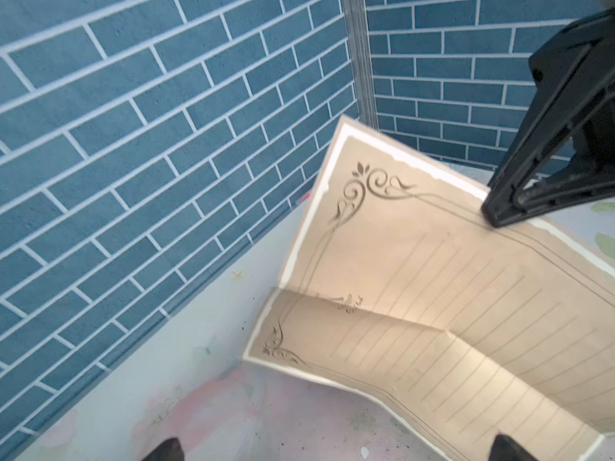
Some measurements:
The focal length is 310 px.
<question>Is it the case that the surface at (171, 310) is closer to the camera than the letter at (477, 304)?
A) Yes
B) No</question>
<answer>B</answer>
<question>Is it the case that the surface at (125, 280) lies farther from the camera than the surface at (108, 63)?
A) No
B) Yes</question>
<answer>B</answer>
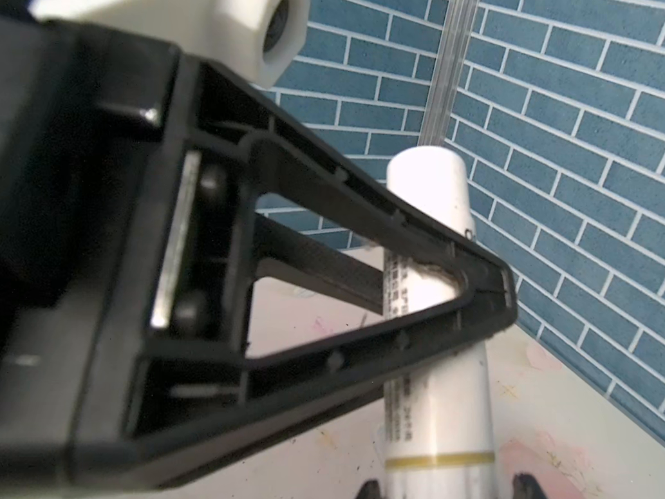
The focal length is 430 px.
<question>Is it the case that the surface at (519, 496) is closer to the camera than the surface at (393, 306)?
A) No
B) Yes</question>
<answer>B</answer>
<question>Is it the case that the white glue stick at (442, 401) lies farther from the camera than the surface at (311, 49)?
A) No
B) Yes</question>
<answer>A</answer>
